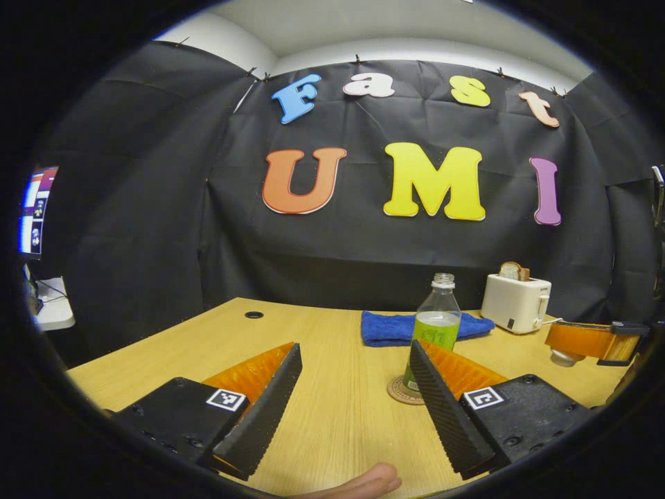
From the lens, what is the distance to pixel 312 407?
0.688ft

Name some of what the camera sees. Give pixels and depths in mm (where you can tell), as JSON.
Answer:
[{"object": "round coaster", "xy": [402, 392], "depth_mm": 230}, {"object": "white toaster", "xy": [516, 304], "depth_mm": 388}, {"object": "wooden table", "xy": [333, 416], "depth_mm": 195}, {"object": "white teapot lid", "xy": [561, 357]}, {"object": "capless water bottle", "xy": [436, 326]}, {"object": "blue cloth", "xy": [396, 326], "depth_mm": 456}]

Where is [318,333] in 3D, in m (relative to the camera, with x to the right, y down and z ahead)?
(-0.033, 0.212, 0.464)

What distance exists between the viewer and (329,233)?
0.66 meters

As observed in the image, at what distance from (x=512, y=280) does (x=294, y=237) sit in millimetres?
647

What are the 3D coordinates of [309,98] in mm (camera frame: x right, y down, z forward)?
(-119, -747, 751)

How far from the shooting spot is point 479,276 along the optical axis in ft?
1.89

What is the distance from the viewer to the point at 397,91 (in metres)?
0.65

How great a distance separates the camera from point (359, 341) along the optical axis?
1.396 ft

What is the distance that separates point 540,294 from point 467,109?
78.5cm

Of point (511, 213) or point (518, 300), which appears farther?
point (511, 213)

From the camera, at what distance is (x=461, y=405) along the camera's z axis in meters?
0.06

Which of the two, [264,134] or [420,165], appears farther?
[264,134]

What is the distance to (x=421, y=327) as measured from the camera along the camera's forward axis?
22.8cm

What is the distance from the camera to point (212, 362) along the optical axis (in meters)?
0.29

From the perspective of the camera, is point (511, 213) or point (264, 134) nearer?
point (511, 213)

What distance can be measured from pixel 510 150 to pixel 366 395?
0.93 metres

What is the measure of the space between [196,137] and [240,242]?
0.52m
